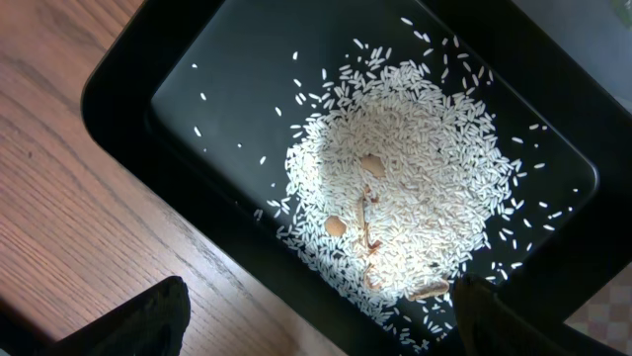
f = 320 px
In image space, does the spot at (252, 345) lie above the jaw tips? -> No.
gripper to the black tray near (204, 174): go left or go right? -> Left.
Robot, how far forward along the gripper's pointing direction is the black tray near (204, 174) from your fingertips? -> About 4.6 in.
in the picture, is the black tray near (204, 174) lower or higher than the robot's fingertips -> Higher.
